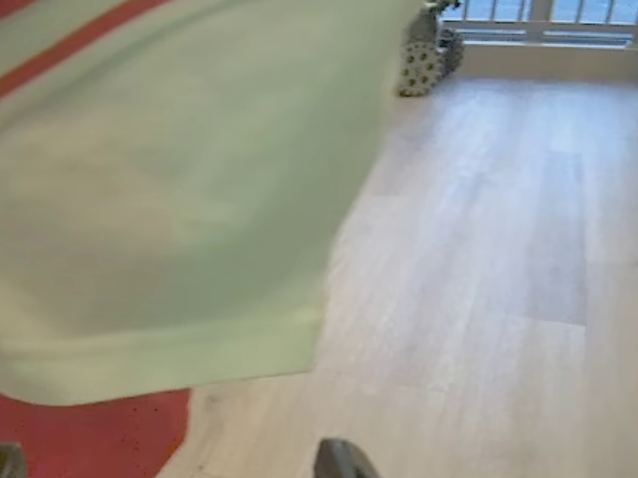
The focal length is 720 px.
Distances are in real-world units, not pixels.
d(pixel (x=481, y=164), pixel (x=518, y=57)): 1.6 meters
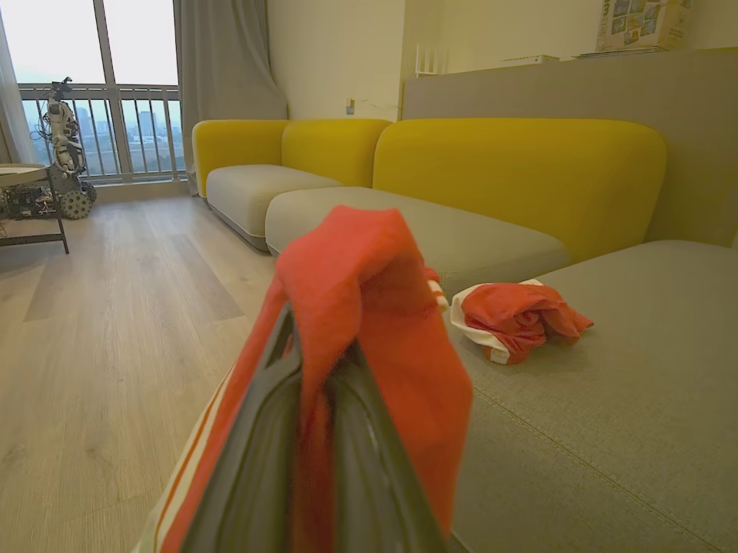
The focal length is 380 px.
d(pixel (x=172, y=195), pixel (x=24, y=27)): 1.7 meters
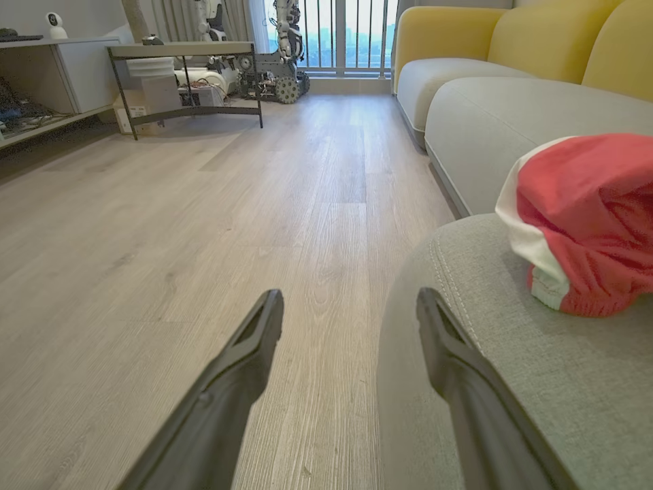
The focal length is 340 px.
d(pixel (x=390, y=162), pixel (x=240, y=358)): 1.6 meters
